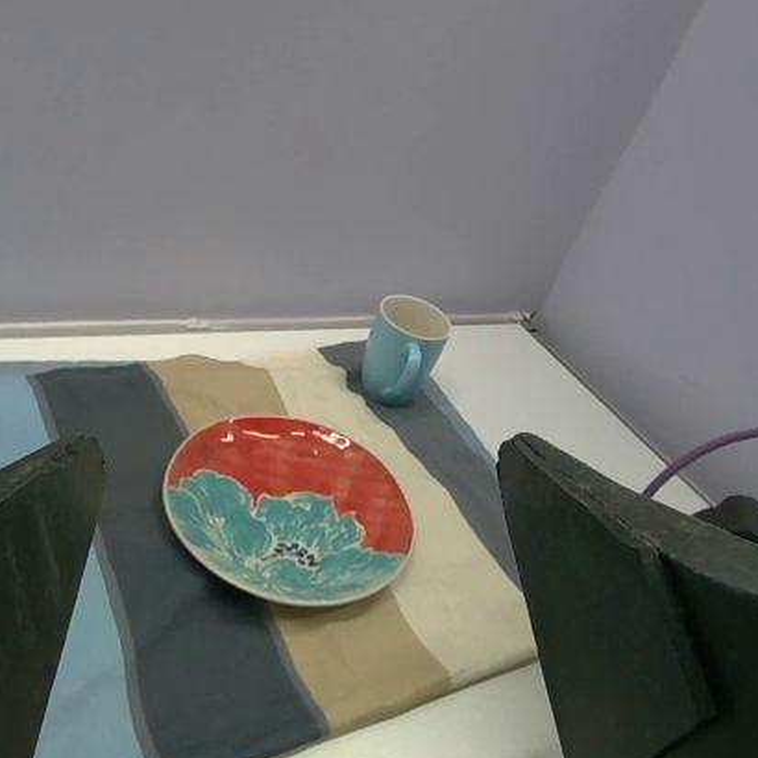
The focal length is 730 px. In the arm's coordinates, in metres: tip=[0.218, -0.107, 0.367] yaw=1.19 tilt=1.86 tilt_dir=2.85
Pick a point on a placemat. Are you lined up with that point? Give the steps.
Placemat: at (189, 681)
Going straight down, the gripper lands: below the picture
Gap right in the picture ≈ 0.012 m
Gap up in the picture ≈ 0.166 m
Picture right, in the arm's axes = (cos(yaw), sin(yaw)) = (cos(1.19), sin(1.19)) = (0.372, 0.928)
Picture up, in the arm's axes = (-sin(yaw), cos(yaw)) = (-0.928, 0.372)
Move = gap right × picture right + gap up × picture up = 0.012 × (0.372, 0.928) + 0.166 × (-0.928, 0.372) = (-0.150, 0.073) m
Target = tip + move = (0.218, -0.107) + (-0.150, 0.073) = (0.068, -0.034) m
Length of the move = √((-0.150)² + 0.073²) = 0.167 m
Lined up (within 0.02 m)? 0.167 ≥ 0.02, so no
